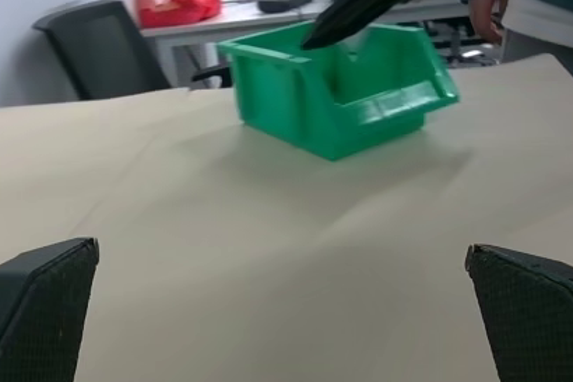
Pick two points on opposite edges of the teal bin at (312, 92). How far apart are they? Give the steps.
Actual size ~ 19.5 cm
Edge pixels: (239, 111), (441, 60)
Size in the image = sqrt((441 - 239)**2 + (111 - 60)**2) = 208 px
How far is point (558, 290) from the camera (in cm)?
7.4
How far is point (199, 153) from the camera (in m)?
0.506
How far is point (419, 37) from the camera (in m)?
0.484
